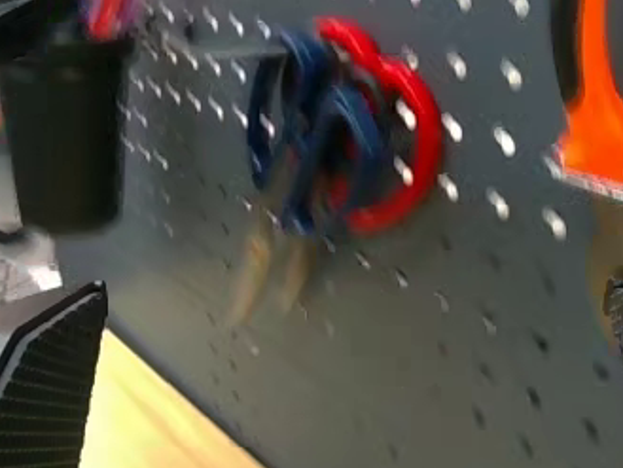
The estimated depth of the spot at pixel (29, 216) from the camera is 0.415 m.
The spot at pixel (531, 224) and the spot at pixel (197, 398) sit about 0.341 m from each other.
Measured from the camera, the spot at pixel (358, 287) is 0.346 m away.
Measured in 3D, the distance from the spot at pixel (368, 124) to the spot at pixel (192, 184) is 0.192 m.
